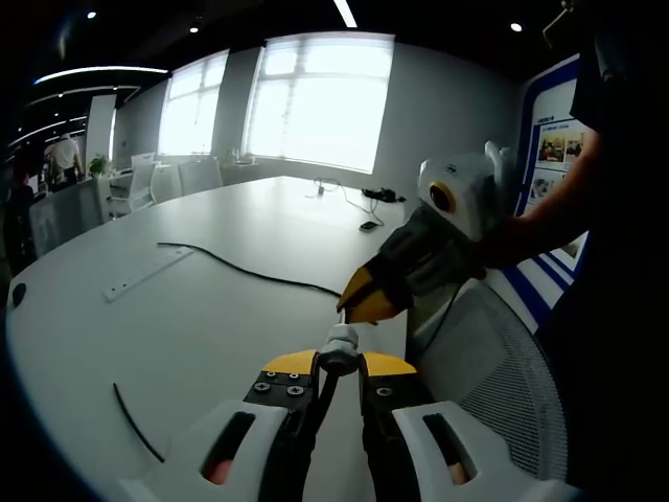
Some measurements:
Operator: the depth at the gland @ x=337, y=343? Reply in plain English.
Robot: The gland @ x=337, y=343 sits about 0.4ft away.
Operator: what's the real distance pixel x=241, y=313 to the gland @ x=337, y=343
Reply in plain English.
Robot: approx 1.1ft
Operator: Seen from the camera, which is farther off, pixel x=389, y=153 or pixel x=313, y=393? Reply in plain English.
Robot: It would be pixel x=389, y=153.
Operator: Of the two, pixel x=471, y=141 and pixel x=241, y=313, which is closest to the camera? Reply in plain English.
Robot: Pixel x=241, y=313 is nearer the lens.
Operator: Which would the camera see as farther away: pixel x=251, y=127 or pixel x=347, y=133? Reply in plain English.
Robot: Pixel x=251, y=127 is further away.
